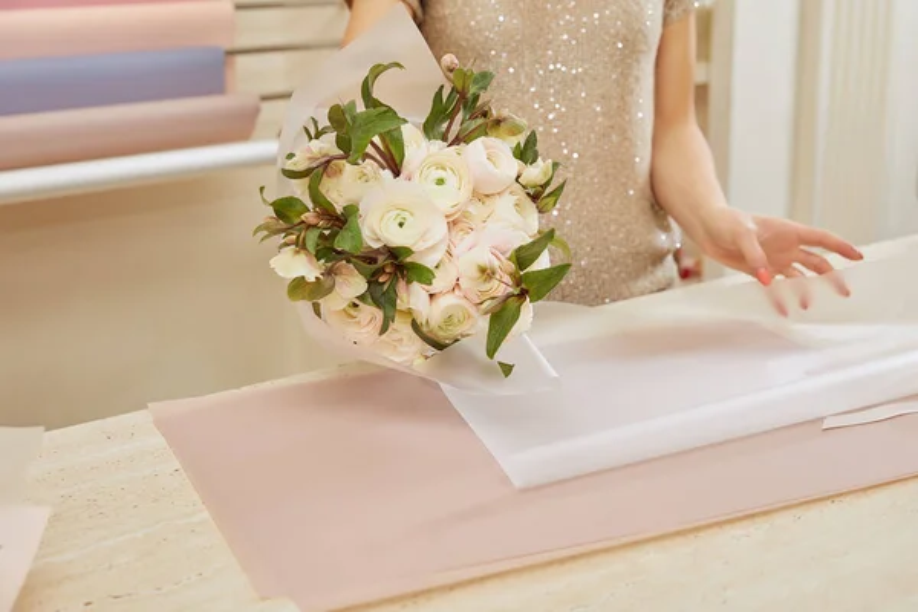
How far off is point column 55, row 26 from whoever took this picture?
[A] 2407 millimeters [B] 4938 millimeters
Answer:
A
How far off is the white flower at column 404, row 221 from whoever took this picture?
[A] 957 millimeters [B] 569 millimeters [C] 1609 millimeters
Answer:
C
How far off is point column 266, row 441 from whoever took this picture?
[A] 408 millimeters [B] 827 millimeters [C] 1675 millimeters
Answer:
C
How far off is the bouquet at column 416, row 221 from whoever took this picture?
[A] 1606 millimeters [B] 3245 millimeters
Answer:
A
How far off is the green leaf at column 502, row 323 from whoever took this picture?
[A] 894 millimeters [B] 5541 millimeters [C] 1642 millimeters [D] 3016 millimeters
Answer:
C
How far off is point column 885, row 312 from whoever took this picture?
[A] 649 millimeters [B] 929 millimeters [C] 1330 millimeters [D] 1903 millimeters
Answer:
D
